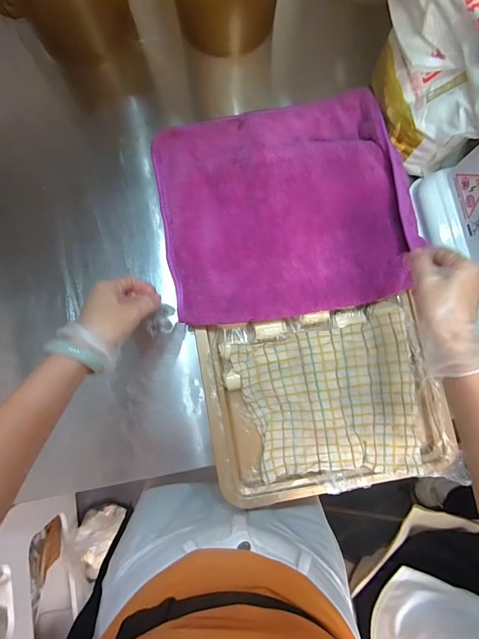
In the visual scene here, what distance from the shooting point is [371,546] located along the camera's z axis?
1.123m

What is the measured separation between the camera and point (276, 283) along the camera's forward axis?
1.638ft

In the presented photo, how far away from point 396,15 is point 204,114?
16.06 inches

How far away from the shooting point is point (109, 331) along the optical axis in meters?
0.364

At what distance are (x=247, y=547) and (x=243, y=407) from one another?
0.171 metres

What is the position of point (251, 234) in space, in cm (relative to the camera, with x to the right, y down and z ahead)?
(1.7, -12.2, 50.9)

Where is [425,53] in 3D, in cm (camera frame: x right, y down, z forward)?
(24.6, -35.2, 47.0)

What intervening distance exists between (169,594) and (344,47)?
3.240ft

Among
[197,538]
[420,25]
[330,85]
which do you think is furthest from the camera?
[330,85]

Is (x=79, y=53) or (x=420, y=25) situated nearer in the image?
(x=420, y=25)

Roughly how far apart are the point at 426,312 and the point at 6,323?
113.8 cm

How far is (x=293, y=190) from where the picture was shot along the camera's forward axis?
1.701 ft

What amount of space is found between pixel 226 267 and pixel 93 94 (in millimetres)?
453

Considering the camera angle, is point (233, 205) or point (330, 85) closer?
point (233, 205)

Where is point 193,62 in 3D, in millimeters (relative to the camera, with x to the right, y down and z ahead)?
(-89, -489, 677)

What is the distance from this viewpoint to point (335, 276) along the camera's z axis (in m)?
0.502

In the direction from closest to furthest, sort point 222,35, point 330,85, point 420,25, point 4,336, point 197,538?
point 197,538, point 420,25, point 222,35, point 330,85, point 4,336

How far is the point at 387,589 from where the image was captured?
2.787 feet

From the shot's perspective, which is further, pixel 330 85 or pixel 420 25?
pixel 330 85

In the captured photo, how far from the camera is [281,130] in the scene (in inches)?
22.35

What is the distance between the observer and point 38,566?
1.054 m

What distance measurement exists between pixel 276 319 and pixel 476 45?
39.9 cm

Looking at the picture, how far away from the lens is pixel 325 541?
539 mm
